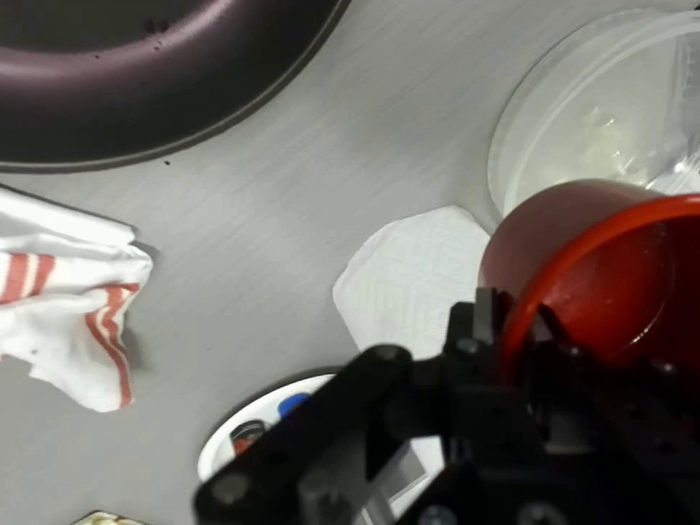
Check whether point (x=410, y=200) lies at a greater depth than point (x=542, y=485). Yes or no? yes
how much further back is point (x=284, y=140) compared to point (x=182, y=28) approximately 7.1 centimeters
Depth estimate for point (x=601, y=148), please. approximately 52.2 centimeters
Report the point-to-point distance between point (x=601, y=148) and point (x=182, y=28). approximately 40.5 centimeters
Find the real distance, not the image one, between point (x=302, y=340) and point (x=214, y=399). approximately 10.8 centimeters
How far does the camera sit from point (x=302, y=340)? approximately 55.3 centimeters
